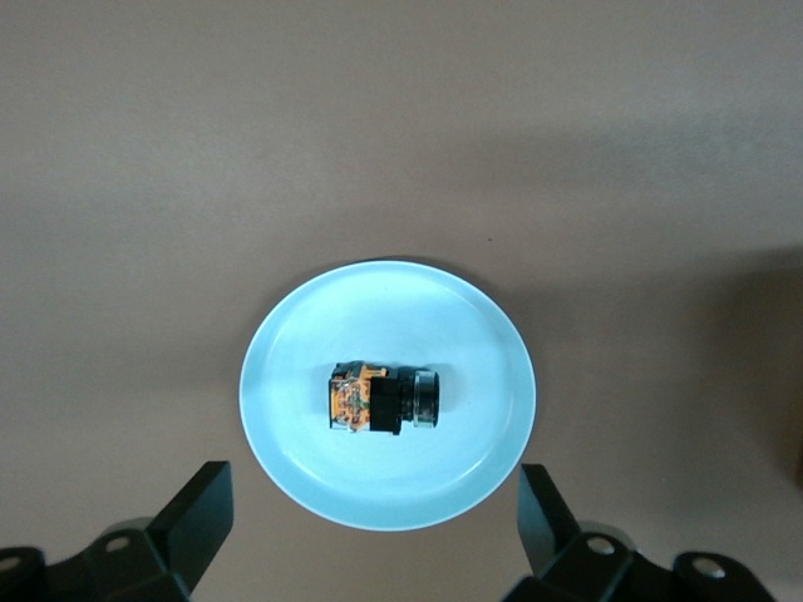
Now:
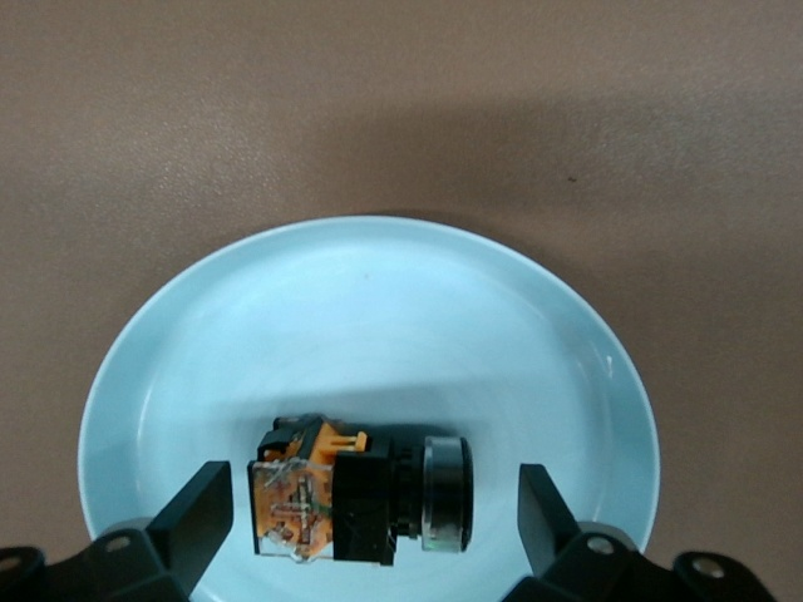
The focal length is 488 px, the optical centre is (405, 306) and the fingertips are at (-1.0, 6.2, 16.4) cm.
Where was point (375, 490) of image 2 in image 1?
[391, 394]
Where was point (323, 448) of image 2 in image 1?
[364, 375]
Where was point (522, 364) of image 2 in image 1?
[467, 335]
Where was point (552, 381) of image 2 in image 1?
[483, 344]
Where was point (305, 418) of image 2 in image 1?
[353, 363]
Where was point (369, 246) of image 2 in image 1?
[387, 274]
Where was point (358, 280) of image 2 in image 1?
[381, 290]
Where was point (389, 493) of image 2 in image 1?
[398, 396]
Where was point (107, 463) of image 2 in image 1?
[252, 387]
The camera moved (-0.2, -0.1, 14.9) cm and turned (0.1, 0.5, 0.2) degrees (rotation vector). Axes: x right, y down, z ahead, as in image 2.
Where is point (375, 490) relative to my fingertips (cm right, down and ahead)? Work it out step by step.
In image 1: (391, 394)
Lens distortion: small
Without the rotation = (391, 394) rotated by (-0.1, -0.5, -0.2) degrees = (387, 395)
Disparity in y = 395 - 490 = -95 px
Pixels from centre = 395 - 306 = 89 px
Depth = (focal length × move down - pixels from centre × move ahead) / disparity = (488 × (-0.1) - 89 × 14.9) / (-95) = (-48.8 - 1326.1) / (-95) = -1374.9 / (-95) = 14.5 cm
Right of the camera = (x - centre x) × depth / focal length = (375 - 405) × 14.5 / 488 = -0.9 cm
Down from the camera = (y - centre y) × depth / focal length = (490 - 306) × 14.5 / 488 = 5.5 cm
Offset = (right, down, depth) - fingertips = (-0.9, 5.5, 14.5) - (-1.0, 6.2, 16.4) = (0.1, -0.7, -1.9) cm
Between the fingers? yes
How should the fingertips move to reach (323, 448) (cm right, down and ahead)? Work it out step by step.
In image 1: (364, 375)
Lens distortion: small
Without the rotation = (364, 375) rotated by (-0.1, -0.5, -0.2) degrees = (360, 376)
Disparity in y = 376 - 448 = -72 px
Pixels from centre = 376 - 306 = 70 px
Depth = (focal length × move down - pixels from centre × move ahead) / disparity = (488 × (-0.1) - 70 × 14.9) / (-72) = (-48.8 - 1043) / (-72) = -1091.8 / (-72) = 15.2 cm
Right of the camera = (x - centre x) × depth / focal length = (323 - 405) × 15.2 / 488 = -2.6 cm
Down from the camera = (y - centre y) × depth / focal length = (448 - 306) × 15.2 / 488 = 4.4 cm
Offset = (right, down, depth) - fingertips = (-2.6, 4.4, 15.2) - (-1.0, 6.2, 16.4) = (-1.6, -1.8, -1.2) cm
Between the fingers? no
